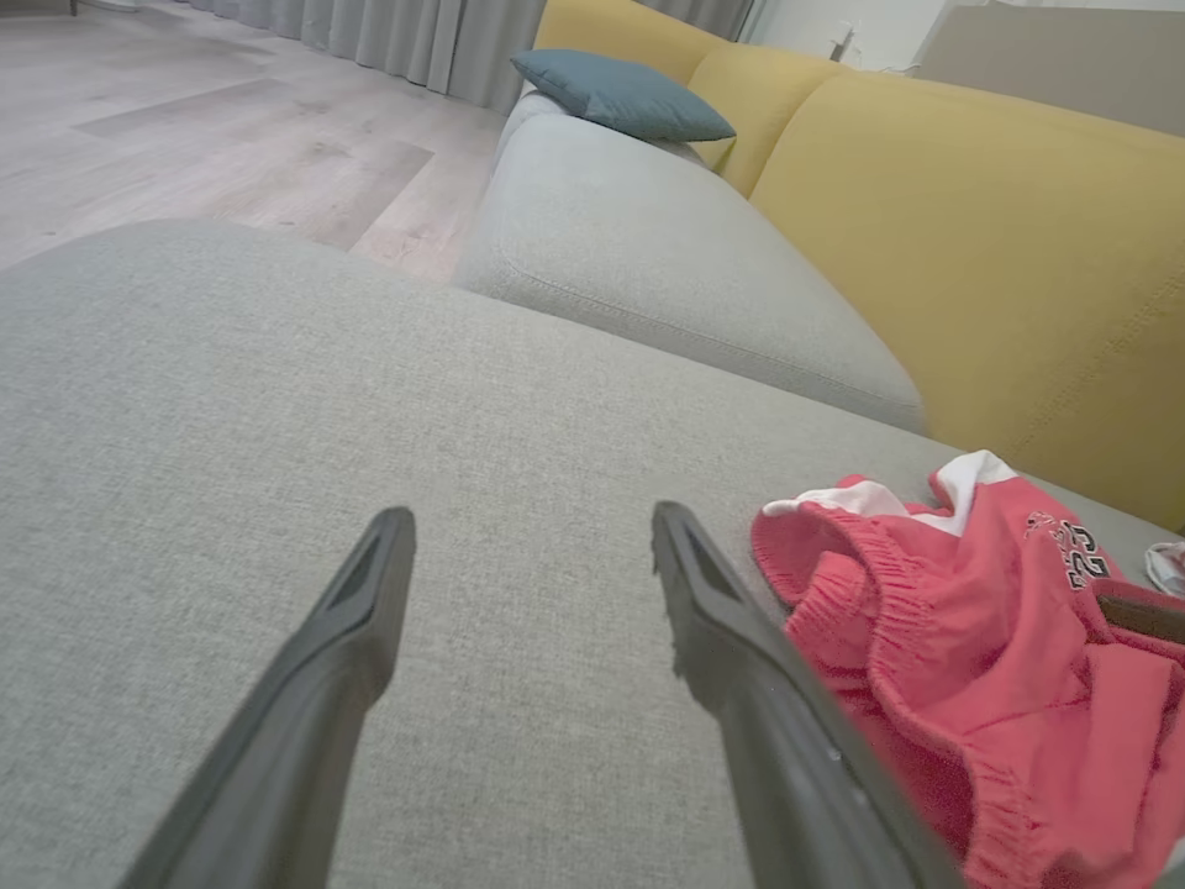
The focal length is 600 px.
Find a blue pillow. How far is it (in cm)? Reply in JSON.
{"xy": [623, 93], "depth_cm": 150.0}
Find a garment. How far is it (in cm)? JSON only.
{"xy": [973, 668], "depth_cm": 20.1}
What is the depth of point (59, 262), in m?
0.317
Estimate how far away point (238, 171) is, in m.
1.453
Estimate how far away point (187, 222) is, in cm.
40.8
